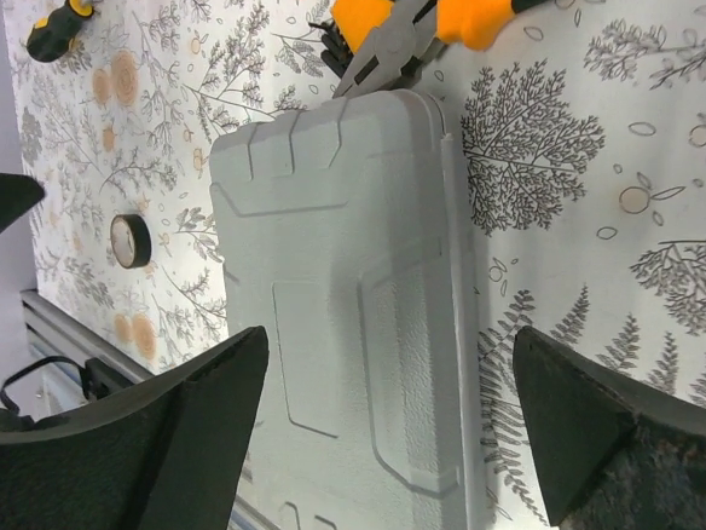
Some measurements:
Input: Which one, the pliers seen at (388, 29) or the screwdriver seen at (50, 41), is not the leftmost of the two?
A. the screwdriver B. the pliers
Output: B
Input: Working left-to-right across the frame, which of the pliers seen at (388, 29) and the screwdriver seen at (50, 41) gets handled last, the screwdriver seen at (50, 41) or the pliers seen at (388, 29)?
A. the screwdriver B. the pliers
Output: B
Input: First claim: the screwdriver seen at (50, 41) is nearer the camera than the pliers seen at (388, 29). Second claim: the pliers seen at (388, 29) is nearer the camera than the screwdriver seen at (50, 41). Which is false, the second claim or the first claim?
A. the second claim B. the first claim
Output: B
